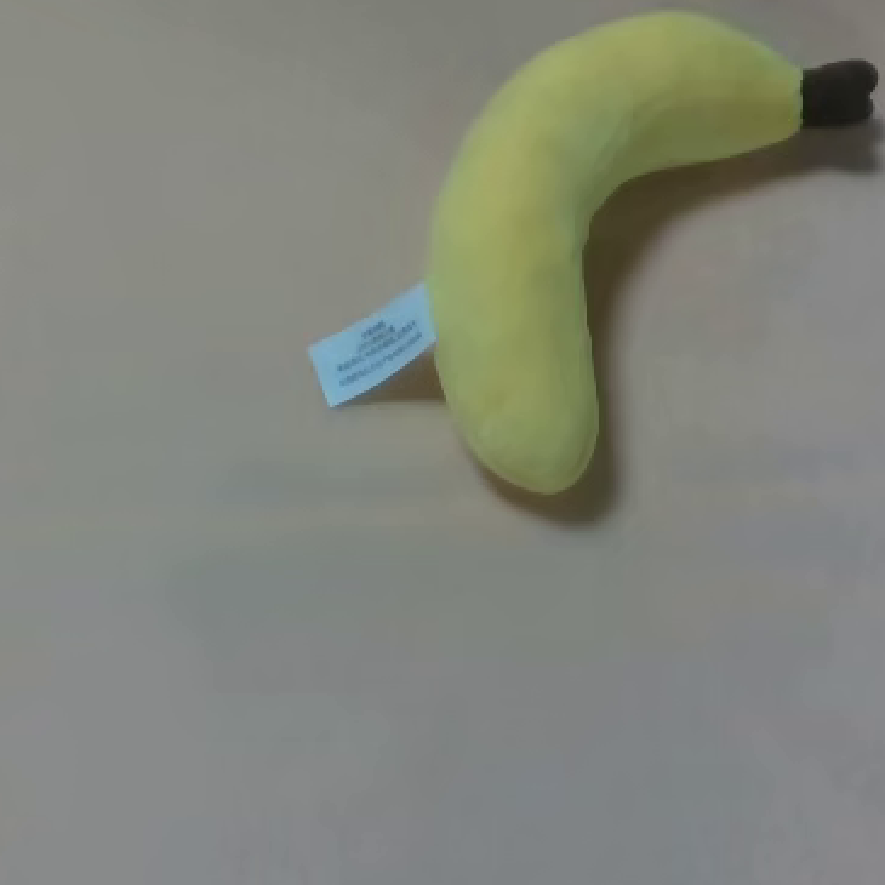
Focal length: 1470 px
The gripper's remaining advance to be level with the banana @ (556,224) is 29.5 cm.
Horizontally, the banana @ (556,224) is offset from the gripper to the right.
